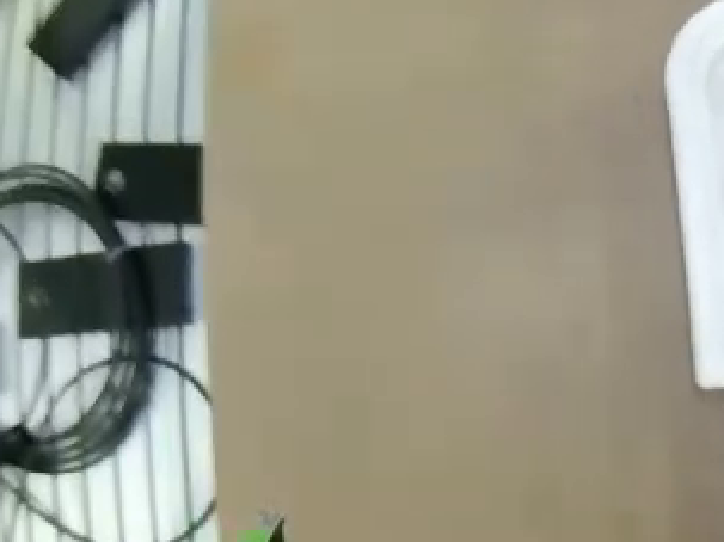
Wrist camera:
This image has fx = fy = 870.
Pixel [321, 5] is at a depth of 0.45 meters.
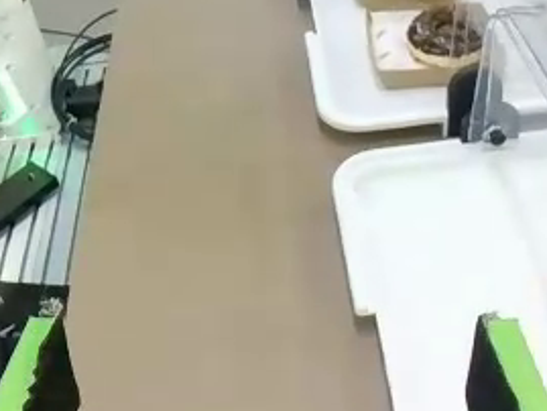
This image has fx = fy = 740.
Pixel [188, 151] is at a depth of 0.75 meters.
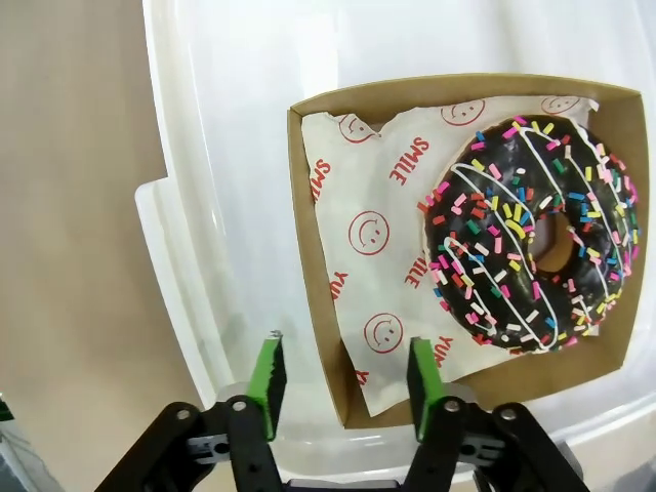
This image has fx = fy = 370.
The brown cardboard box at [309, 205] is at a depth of 0.14 meters.
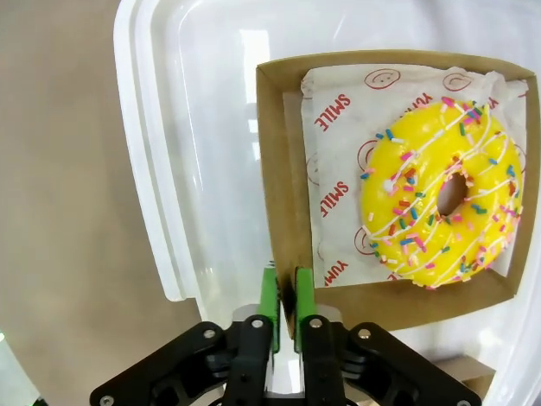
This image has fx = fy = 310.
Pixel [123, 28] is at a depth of 0.12 meters.
